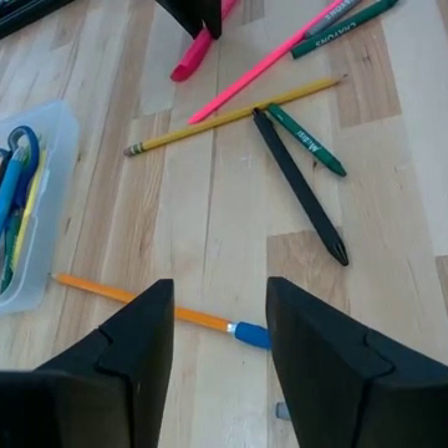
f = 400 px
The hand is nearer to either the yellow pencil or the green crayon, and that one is the green crayon.
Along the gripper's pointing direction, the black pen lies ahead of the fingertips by 155 millimetres.
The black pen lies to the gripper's right.
